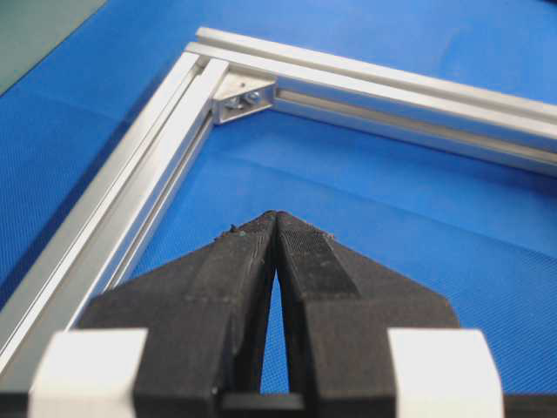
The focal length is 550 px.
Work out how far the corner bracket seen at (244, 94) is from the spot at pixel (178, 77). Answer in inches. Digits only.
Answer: 1.5
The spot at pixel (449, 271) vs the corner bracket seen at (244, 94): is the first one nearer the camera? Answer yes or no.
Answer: yes
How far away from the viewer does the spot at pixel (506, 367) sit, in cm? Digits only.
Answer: 23.9
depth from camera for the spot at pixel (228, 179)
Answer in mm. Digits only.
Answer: 299
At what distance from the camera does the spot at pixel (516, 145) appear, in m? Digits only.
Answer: 0.312
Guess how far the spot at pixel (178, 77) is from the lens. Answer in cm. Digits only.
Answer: 31.7
